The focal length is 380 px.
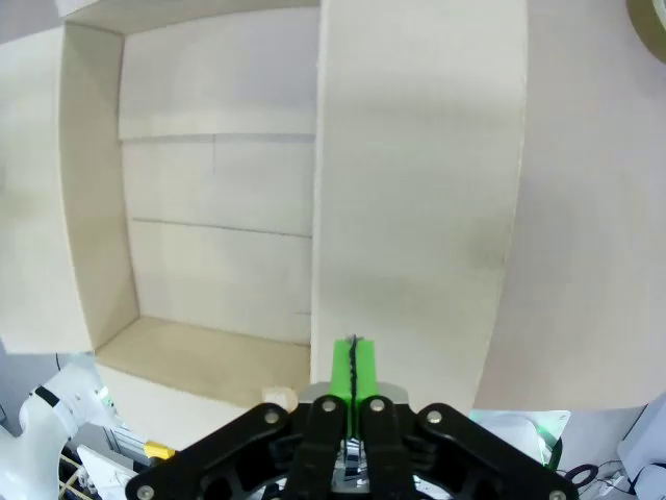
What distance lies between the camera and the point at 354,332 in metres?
0.266

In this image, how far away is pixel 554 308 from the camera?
337mm

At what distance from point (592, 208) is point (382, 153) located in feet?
0.776

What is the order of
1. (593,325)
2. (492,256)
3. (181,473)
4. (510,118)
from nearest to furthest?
(181,473) → (510,118) → (492,256) → (593,325)

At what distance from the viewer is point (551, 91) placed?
274mm

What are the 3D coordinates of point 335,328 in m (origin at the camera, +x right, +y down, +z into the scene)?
(0.001, 0.051, 0.270)

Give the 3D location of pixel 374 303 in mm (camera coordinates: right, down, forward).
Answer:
(28, 31, 254)

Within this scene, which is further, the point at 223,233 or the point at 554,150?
the point at 223,233

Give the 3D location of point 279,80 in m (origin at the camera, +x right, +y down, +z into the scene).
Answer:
(-0.050, -0.164, 0.314)

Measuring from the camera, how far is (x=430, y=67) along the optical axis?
0.196 meters

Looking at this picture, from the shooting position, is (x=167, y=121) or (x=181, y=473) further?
(x=167, y=121)

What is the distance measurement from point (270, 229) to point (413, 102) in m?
0.205

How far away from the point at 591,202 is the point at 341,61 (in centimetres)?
26.8

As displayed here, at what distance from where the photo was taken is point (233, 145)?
1.124ft

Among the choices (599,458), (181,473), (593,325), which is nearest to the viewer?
(181,473)

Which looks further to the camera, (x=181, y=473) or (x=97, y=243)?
(x=97, y=243)

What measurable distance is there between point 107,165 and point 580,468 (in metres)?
2.212

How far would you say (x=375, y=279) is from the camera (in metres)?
0.248

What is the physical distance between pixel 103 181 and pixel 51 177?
68mm

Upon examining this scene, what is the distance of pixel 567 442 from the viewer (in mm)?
1385

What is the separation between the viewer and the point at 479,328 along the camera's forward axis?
0.246 meters

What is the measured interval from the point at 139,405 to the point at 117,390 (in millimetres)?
32

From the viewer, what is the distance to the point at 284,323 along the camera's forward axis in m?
0.396
